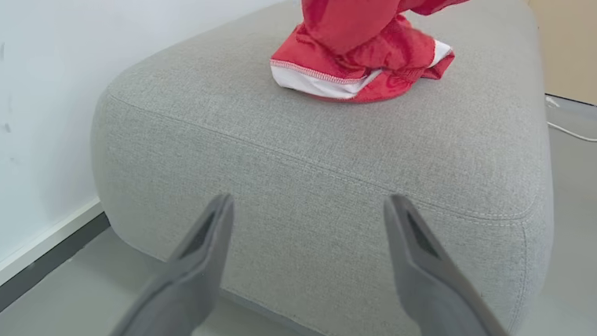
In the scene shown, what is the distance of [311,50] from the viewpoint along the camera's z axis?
41.0 centimetres

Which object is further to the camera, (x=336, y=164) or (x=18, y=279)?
(x=18, y=279)

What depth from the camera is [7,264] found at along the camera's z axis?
0.54 metres

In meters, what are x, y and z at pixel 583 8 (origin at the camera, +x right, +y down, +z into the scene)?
(0.909, -0.512, 1.185)

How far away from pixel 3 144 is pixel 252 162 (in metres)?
0.35

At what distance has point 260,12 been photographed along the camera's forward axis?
0.63 metres

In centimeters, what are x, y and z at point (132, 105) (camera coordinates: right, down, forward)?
(-18.9, -7.2, 44.3)

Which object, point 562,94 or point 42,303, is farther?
point 562,94

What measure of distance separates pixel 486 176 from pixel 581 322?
466 millimetres

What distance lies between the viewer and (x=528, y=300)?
35.1 centimetres

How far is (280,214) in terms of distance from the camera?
0.39m

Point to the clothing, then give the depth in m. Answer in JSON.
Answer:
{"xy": [362, 28], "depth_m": 0.372}

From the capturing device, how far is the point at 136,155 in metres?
0.44

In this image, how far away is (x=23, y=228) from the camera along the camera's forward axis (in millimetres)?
552

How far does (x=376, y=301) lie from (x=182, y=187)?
246mm

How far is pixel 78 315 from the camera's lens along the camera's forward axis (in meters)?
0.55

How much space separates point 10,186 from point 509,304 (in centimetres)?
63.1

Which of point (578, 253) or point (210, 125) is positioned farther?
point (578, 253)

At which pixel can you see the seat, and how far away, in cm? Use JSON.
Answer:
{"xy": [312, 145], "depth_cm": 38.6}
